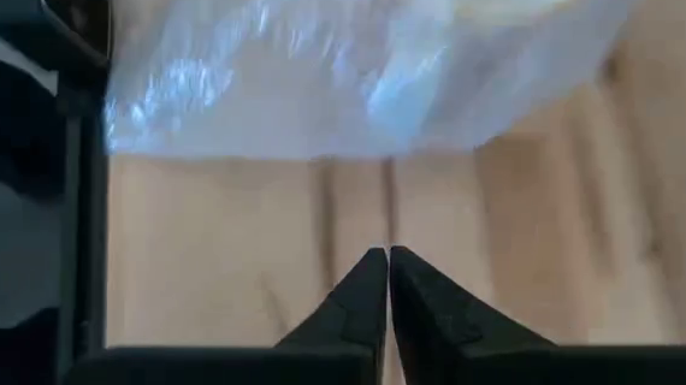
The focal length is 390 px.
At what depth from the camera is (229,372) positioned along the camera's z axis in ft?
0.109

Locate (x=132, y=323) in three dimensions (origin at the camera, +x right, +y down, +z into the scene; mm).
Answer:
(-95, 59, 179)

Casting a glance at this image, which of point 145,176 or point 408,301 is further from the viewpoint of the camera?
point 145,176

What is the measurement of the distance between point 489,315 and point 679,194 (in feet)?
0.720

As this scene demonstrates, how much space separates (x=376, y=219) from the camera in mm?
196

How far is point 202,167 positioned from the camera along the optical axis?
7.71 inches

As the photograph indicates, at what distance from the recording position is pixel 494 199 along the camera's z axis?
202 mm

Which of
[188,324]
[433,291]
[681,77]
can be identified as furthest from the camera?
[681,77]

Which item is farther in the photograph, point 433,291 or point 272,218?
point 272,218

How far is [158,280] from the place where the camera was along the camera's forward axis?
0.601 feet

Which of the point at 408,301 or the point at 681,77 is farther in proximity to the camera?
the point at 681,77

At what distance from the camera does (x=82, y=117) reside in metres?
0.193

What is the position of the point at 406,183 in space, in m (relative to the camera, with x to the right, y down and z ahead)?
(0.033, -0.005, 0.201)

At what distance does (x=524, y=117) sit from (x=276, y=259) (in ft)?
0.505

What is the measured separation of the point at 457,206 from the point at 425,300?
0.448 feet

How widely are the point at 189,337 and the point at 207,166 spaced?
0.081m

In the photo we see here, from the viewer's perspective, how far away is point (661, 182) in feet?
0.689

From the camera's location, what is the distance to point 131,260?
0.185m

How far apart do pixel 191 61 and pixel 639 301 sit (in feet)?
0.859

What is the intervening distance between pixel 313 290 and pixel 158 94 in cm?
12.2

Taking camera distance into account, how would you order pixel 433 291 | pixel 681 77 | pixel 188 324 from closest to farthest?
pixel 433 291
pixel 188 324
pixel 681 77

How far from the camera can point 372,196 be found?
7.80 inches

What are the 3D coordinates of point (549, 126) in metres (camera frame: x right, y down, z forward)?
(0.115, -0.037, 0.213)
